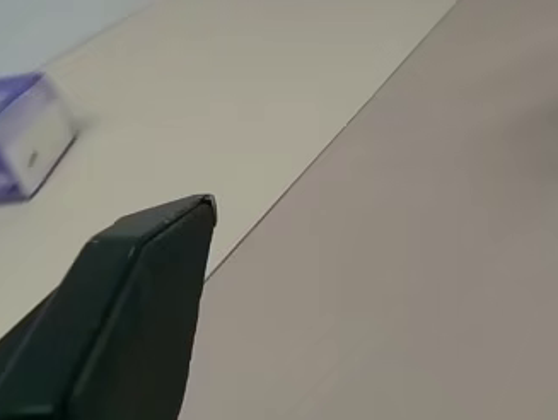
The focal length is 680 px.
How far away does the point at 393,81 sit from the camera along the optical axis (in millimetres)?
499

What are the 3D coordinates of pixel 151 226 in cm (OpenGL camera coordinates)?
(-1.5, -0.2, -8.4)

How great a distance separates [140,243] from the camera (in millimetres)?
79

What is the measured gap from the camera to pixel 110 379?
68 mm

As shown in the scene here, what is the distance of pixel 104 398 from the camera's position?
6.7cm

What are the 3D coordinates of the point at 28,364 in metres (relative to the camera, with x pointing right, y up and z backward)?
(-0.023, -0.014, -0.066)

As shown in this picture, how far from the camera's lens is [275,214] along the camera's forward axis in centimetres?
38.8

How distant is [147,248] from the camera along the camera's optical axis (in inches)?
3.11

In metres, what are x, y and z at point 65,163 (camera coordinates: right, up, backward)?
(-0.153, 0.035, -0.513)

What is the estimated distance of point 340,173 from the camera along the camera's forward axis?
40.8 cm

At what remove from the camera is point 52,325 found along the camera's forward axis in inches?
2.72

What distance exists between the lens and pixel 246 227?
1.256 ft
